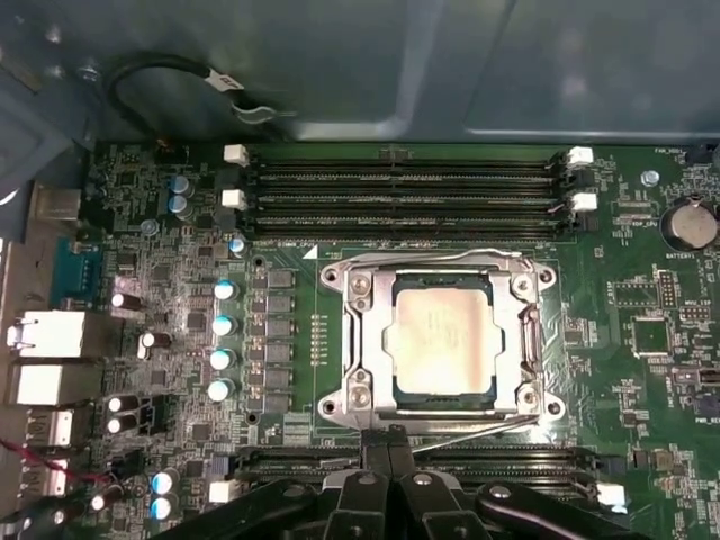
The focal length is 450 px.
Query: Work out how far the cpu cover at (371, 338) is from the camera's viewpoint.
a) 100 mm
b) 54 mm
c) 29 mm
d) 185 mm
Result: d)
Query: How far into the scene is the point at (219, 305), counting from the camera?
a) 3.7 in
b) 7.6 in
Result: b)
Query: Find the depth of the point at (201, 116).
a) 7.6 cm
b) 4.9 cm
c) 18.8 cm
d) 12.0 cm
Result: c)
